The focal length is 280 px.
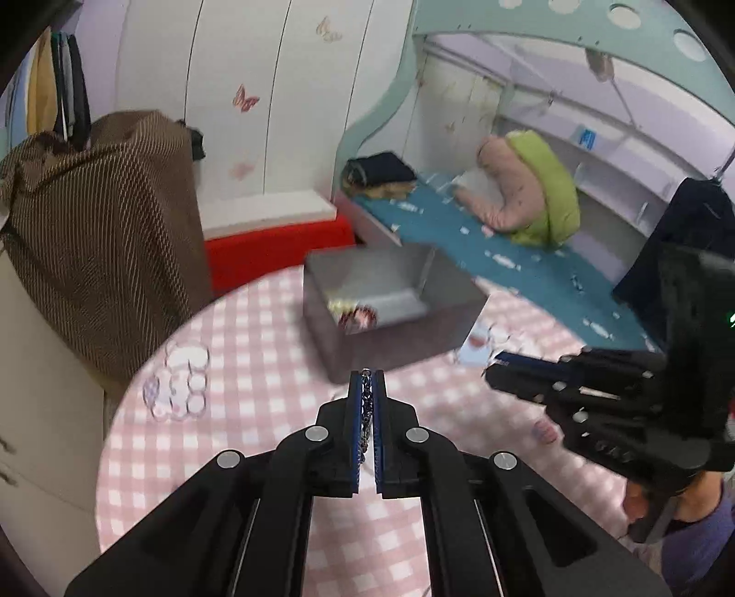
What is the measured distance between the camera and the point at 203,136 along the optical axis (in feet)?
3.117

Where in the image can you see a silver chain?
(365, 413)

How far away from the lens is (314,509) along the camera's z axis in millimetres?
151

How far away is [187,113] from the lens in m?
0.834

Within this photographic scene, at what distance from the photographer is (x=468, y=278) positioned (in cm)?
26.1

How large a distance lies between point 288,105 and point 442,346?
53.12 inches

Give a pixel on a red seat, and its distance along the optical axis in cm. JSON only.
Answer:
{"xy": [275, 247], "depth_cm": 115.8}

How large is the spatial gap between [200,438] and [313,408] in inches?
3.70

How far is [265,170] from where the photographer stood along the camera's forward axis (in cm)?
123.8

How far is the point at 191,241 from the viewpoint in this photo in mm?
758

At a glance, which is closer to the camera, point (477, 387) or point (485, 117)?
point (477, 387)

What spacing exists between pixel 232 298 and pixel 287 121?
48.86 inches

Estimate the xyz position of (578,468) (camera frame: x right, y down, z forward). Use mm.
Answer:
(200, 155, 185)

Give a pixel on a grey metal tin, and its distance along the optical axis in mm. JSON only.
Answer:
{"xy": [437, 321], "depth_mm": 224}

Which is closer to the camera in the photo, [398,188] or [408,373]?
[408,373]

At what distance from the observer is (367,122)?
4.211ft

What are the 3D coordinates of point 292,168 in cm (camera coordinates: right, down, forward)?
(-40.0, -71.6, 130.7)

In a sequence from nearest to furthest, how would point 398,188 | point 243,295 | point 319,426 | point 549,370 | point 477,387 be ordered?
point 319,426
point 549,370
point 477,387
point 243,295
point 398,188

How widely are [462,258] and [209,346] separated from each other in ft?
3.189

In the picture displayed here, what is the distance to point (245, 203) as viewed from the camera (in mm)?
1197
